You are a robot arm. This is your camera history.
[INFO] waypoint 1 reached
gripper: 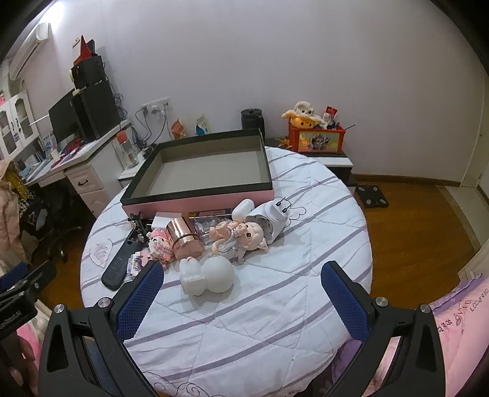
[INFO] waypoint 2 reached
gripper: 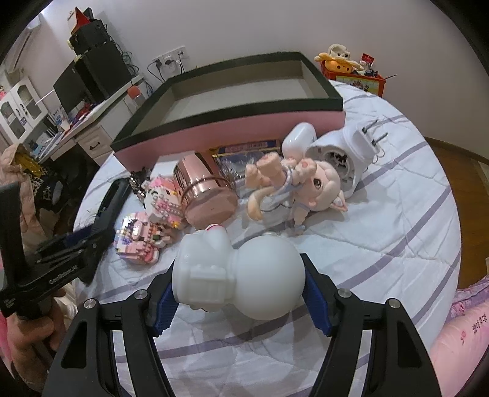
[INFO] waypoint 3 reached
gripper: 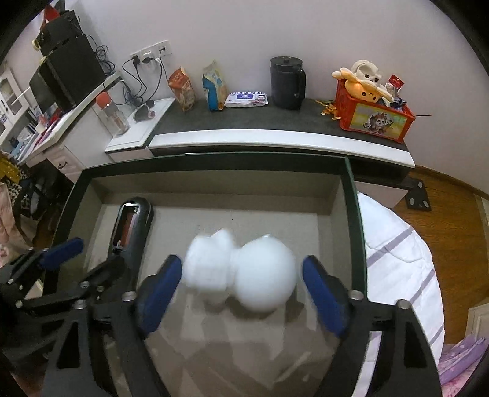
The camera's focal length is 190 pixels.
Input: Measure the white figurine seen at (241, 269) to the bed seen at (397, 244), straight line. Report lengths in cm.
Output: 15.1 centimeters.
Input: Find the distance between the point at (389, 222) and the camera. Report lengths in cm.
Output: 14.5 centimeters.
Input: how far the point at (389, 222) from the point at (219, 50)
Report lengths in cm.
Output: 88.9 centimeters.
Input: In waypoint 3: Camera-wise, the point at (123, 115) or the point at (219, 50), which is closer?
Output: The point at (219, 50).
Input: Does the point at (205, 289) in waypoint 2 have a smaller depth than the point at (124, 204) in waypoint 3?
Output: Yes.
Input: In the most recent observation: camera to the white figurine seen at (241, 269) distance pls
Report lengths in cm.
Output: 10.7 centimeters.
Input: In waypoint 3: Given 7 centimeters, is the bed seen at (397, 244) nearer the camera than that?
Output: No.
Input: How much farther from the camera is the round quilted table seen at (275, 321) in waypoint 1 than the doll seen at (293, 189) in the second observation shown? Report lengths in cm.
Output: 6.3 centimeters.
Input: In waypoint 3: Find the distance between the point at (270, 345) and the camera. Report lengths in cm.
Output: 11.4 centimeters.
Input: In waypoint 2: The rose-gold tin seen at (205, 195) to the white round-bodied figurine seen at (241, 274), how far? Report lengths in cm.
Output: 7.4 centimeters.
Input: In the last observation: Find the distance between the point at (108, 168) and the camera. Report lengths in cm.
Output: 16.3 centimeters.
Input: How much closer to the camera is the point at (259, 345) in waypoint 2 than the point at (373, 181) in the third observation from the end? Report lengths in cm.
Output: 128.3 centimeters.
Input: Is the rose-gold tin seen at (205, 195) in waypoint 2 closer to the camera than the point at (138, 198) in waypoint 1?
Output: Yes.
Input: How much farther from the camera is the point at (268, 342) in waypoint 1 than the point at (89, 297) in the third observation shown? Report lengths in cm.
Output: 9.2 centimeters.
